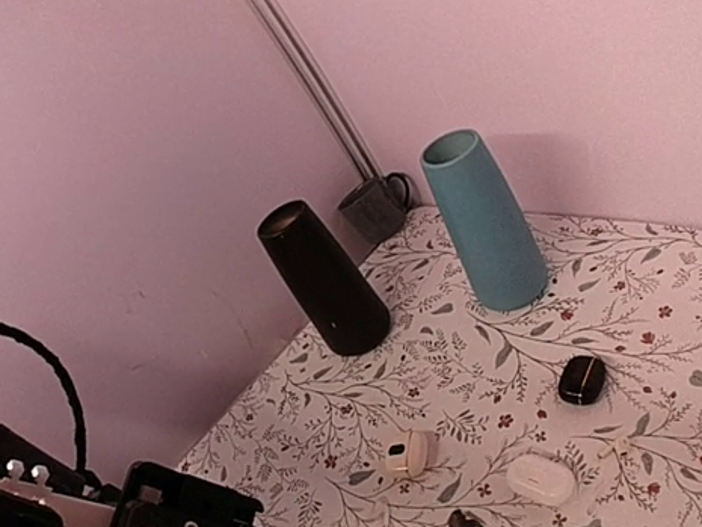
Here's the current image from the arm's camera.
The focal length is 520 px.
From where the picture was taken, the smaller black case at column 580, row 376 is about 46.3 centimetres away.
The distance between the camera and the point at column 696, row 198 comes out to 52.1 centimetres.
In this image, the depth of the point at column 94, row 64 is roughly 62.3 centimetres.
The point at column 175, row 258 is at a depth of 73.8 centimetres.
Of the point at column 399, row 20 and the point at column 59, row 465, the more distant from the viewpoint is the point at column 399, row 20.
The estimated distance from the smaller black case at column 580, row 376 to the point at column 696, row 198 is 27.3 centimetres.
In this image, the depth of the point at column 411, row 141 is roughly 81.5 centimetres.
